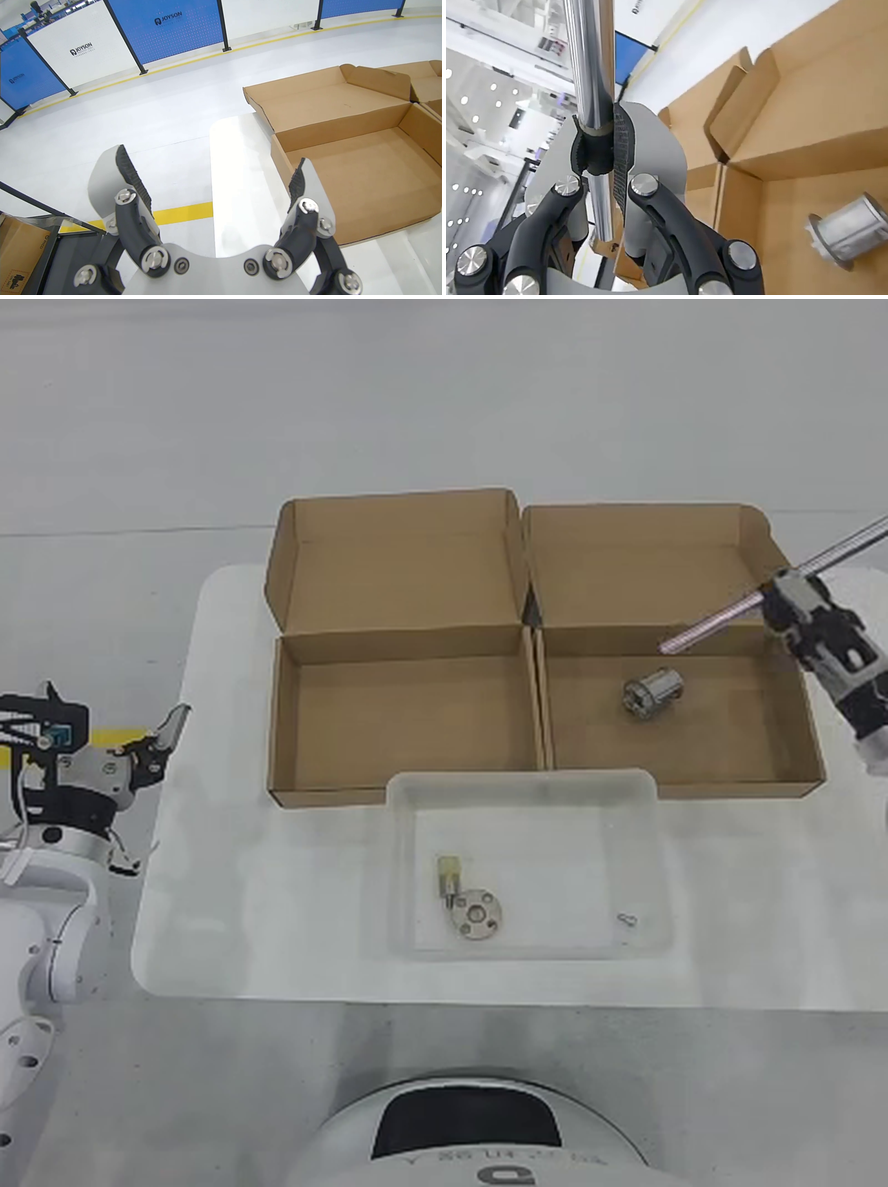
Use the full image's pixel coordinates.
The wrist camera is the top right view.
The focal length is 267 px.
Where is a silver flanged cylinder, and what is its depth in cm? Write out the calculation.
Position in the image: (850, 230)
Endpoints: (817, 251), (880, 205)
Span in the image = √((880 − 817)² + (251 − 205)²) = 78 px
Real span ≈ 6.8 cm
Distance from the camera = focal length × real span / span in the image = 267 × 6.8 / 78 = 23.3 cm
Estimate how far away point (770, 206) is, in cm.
35.9
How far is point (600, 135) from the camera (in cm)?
11.6
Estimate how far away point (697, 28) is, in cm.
285.4
